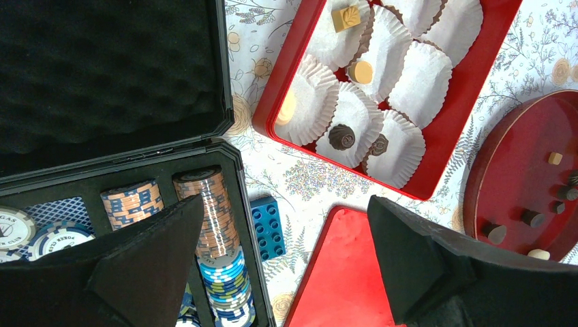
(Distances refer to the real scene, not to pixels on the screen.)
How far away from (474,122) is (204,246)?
384mm

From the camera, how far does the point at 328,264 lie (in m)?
0.36

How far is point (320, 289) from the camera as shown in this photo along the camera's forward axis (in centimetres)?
36.7

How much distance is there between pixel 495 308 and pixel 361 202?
0.31 metres

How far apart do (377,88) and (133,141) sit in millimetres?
248

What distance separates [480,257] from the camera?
0.226 ft

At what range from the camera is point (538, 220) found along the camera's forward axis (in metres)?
0.46

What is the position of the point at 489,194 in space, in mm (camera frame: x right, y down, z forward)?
(298, 42, 436)

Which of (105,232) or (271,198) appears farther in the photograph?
(271,198)

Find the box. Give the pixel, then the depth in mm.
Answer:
[440,167], 318 mm

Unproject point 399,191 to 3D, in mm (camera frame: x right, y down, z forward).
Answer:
(110, 25, 297)

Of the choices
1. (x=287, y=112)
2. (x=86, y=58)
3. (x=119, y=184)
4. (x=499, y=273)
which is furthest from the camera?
(x=287, y=112)

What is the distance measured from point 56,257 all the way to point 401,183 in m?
0.34

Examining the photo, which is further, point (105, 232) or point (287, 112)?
point (287, 112)

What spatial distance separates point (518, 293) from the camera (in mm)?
54

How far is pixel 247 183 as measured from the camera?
12.15 inches

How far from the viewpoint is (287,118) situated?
0.30 m

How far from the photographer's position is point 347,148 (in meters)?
0.33
